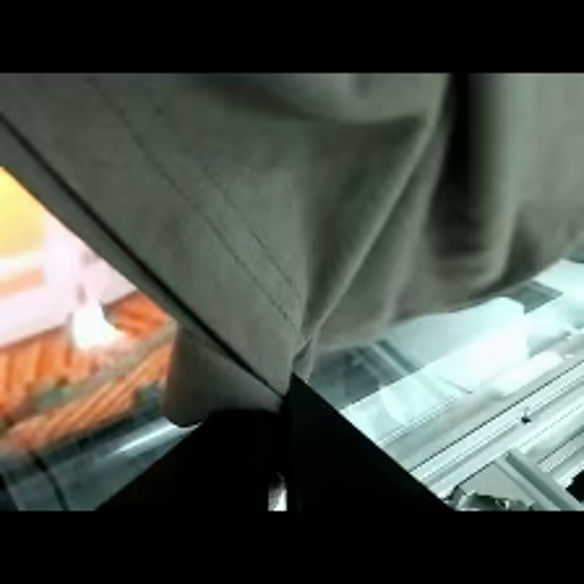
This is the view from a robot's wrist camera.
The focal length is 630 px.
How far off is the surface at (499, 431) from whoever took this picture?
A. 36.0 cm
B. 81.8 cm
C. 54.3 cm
A
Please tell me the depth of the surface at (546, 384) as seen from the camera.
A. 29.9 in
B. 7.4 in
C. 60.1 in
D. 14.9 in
D
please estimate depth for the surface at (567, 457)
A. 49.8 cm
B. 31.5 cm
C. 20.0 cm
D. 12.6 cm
A
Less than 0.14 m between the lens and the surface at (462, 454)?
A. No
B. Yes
A
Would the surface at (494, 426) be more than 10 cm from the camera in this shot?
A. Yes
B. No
A
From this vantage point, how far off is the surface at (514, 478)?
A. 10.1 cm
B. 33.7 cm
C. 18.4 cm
B
